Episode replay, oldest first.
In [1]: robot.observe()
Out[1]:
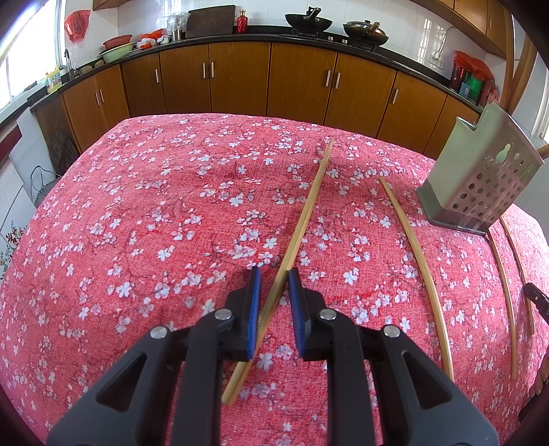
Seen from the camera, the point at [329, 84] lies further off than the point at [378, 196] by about 82.8 centimetres.
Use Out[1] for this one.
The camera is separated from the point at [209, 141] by 22.1 centimetres.
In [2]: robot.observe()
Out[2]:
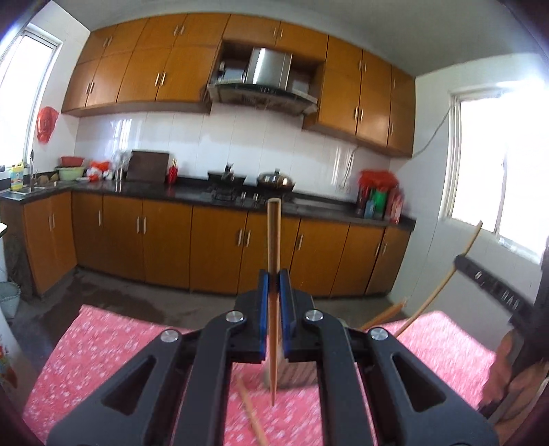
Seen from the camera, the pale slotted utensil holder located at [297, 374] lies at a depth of 30.4 centimetres.
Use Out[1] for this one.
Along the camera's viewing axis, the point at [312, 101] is 112.1 centimetres out.
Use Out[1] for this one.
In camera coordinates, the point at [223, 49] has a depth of 89.7 centimetres.
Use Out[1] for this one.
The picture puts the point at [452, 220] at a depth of 16.8 centimetres.
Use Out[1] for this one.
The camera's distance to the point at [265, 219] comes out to 15.8 centimetres.
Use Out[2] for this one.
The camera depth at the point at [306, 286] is 166.1 centimetres.
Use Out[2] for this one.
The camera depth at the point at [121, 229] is 126.7 centimetres.
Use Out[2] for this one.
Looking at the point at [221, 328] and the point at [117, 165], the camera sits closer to the point at [221, 328].
